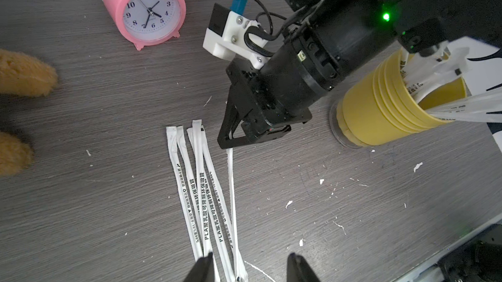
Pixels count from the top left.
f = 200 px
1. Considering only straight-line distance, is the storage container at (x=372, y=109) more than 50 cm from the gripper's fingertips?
No.
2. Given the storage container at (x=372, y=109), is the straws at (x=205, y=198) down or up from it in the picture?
down
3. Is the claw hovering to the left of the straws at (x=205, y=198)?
No.
